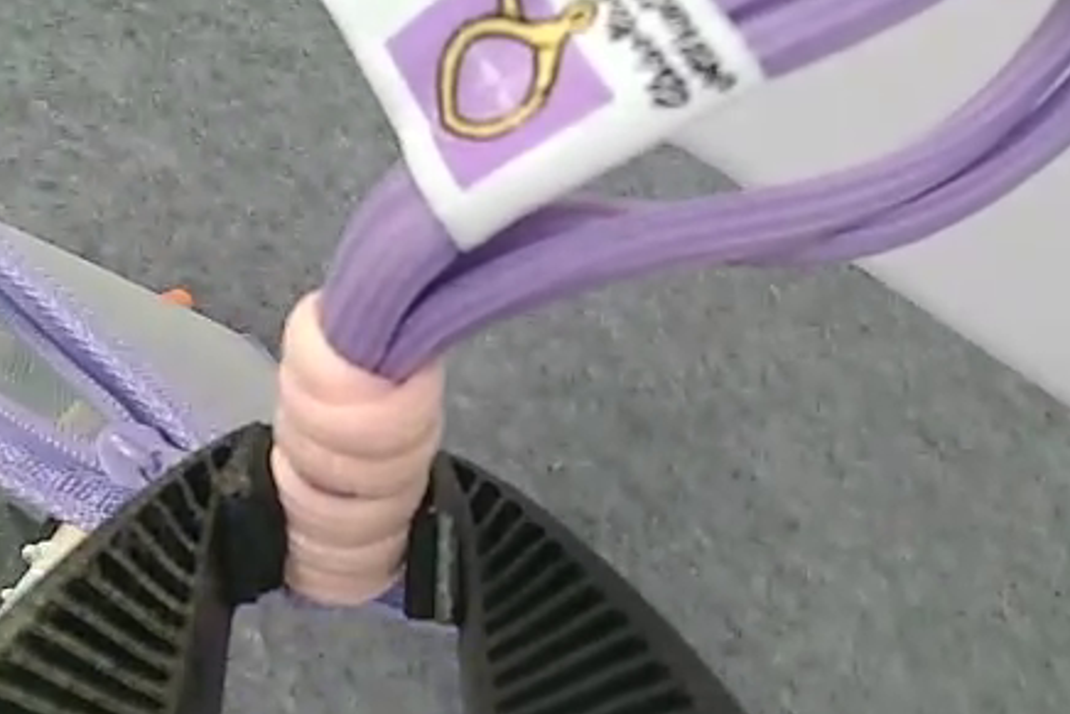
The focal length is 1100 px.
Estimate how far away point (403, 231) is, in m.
0.088
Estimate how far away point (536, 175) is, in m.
0.083
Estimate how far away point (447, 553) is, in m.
0.109
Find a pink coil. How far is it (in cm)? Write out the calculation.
Pixel: (347, 420)
Opposite edges: (277, 444), (433, 459)
Apparent span = sqrt((433 - 277)**2 + (459 - 444)**2) = 157 px
Actual span ~ 1.5 cm
Depth = focal length * actual span / apparent span = 1100 * 1.5 / 157 = 10.5 cm
